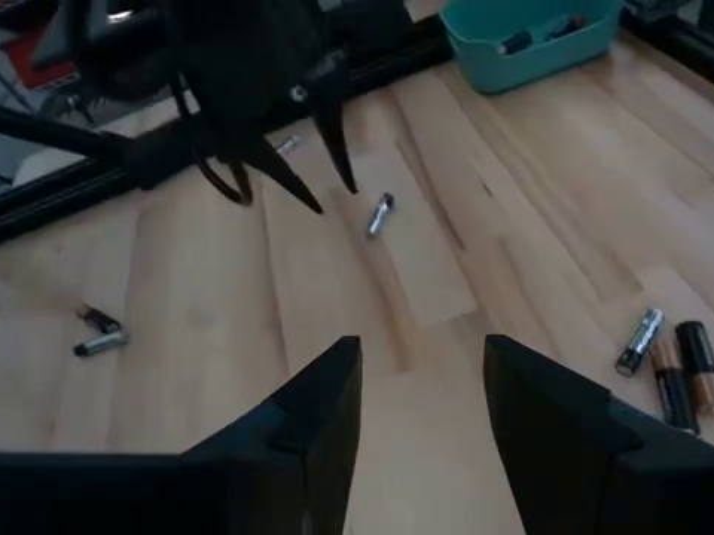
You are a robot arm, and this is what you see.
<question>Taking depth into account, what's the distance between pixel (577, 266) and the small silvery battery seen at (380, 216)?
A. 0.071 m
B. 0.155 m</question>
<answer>B</answer>
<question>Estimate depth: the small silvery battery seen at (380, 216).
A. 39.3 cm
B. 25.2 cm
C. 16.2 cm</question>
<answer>A</answer>
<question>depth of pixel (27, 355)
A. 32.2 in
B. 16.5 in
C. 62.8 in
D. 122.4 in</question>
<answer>B</answer>
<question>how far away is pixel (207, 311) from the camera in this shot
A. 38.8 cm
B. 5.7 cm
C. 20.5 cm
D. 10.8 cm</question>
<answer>A</answer>
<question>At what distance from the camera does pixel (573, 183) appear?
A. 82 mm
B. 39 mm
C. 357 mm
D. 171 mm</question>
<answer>C</answer>
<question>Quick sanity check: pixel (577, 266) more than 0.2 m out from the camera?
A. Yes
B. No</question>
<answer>A</answer>
